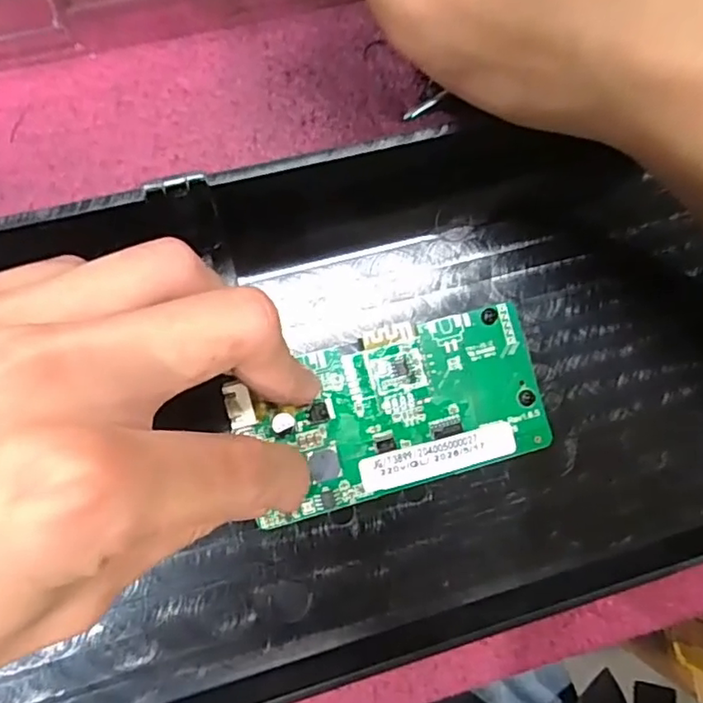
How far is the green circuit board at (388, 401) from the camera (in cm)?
18.6
